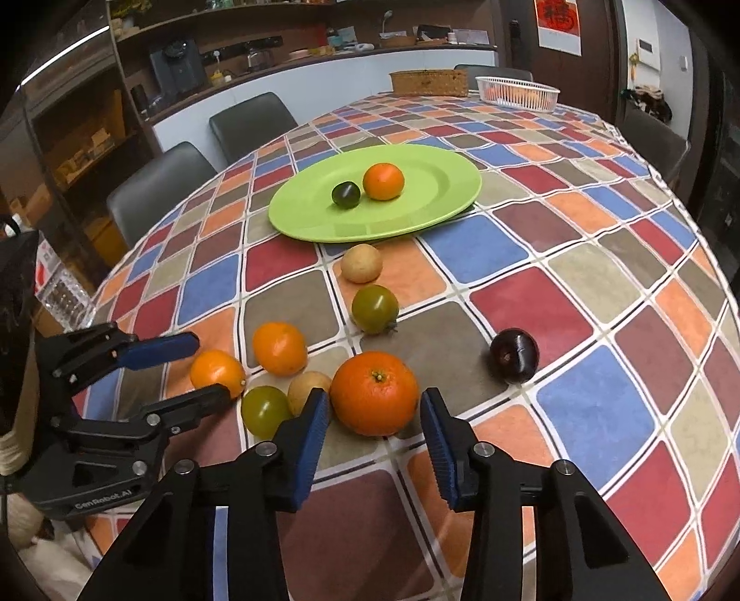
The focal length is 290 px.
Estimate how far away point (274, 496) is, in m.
0.06
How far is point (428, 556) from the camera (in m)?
0.09
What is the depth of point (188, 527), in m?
0.04
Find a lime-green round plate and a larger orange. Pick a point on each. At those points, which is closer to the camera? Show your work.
Lime-green round plate: at (443, 182), depth ≈ 26.1 cm
Larger orange: at (373, 393), depth ≈ 11.5 cm
Comparison: 11.5 < 26.1
Answer: larger orange
